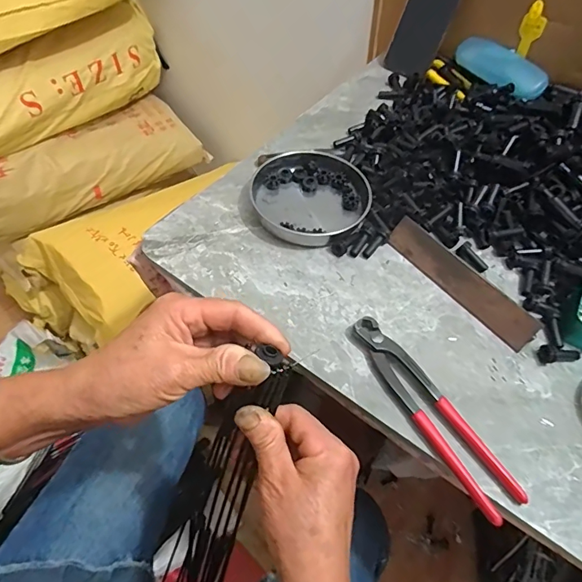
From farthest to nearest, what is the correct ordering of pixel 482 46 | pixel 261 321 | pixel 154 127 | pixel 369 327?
pixel 154 127 > pixel 482 46 > pixel 369 327 > pixel 261 321

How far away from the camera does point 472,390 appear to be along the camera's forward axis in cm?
42.3

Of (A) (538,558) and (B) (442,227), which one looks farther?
(A) (538,558)

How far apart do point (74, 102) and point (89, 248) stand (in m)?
0.351

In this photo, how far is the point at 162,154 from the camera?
4.092ft

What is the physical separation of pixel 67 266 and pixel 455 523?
3.705 ft

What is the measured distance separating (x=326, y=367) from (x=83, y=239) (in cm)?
83.6

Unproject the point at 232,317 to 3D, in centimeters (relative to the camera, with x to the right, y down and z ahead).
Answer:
(-3.8, 1.7, 29.2)

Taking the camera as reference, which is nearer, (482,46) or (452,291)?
(452,291)

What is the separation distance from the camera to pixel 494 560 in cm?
104.8

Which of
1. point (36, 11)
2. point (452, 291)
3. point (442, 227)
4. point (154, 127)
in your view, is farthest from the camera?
point (154, 127)

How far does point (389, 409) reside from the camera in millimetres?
405

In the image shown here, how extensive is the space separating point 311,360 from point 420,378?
10.3 cm

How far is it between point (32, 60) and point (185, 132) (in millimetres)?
407

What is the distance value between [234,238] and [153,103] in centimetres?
101.8

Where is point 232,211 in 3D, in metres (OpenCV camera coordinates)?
(-0.072, -0.096, 0.540)

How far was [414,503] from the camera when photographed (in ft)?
3.590

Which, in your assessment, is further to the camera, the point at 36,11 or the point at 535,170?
the point at 36,11

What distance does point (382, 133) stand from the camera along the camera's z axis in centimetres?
61.8

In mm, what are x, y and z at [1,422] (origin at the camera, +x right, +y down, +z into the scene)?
(-172, 78, 265)

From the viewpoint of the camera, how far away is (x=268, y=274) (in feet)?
1.601

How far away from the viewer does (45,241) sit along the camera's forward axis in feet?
3.452

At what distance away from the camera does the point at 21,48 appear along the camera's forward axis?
3.143 feet
